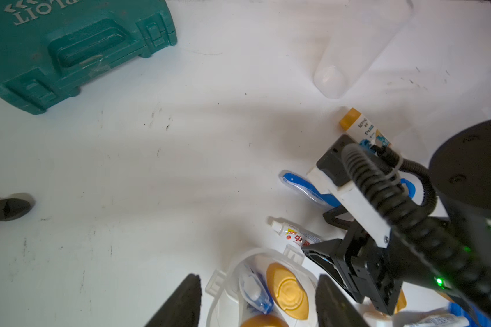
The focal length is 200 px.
Operator: Teleop question: on the wrist feed, do I drive up or down to aim at the jar?
Robot: Down.
Operator: How far does the arm still need to advance before the fingertips are even with the bottle caps?
Robot: 3.3 cm.
Operator: Within 4 cm, is the end effector aimed at the bottle caps?
Robot: No.
Operator: From the wrist cam's point of view, where is the tool case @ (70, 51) relative to the gripper's aim, horizontally and vertically?
Robot: 25.8 cm left, then 10.9 cm up.
Operator: Measured only along the gripper's pointing direction, how far away from the fingertips is the tool case?
Robot: 24.7 cm.
Operator: Looking at this frame, should the TCP go left to align with the jar?
Robot: Yes.
Operator: Measured only along the gripper's pointing direction, how far away from the fingertips is the jar?
Robot: 8.5 cm.
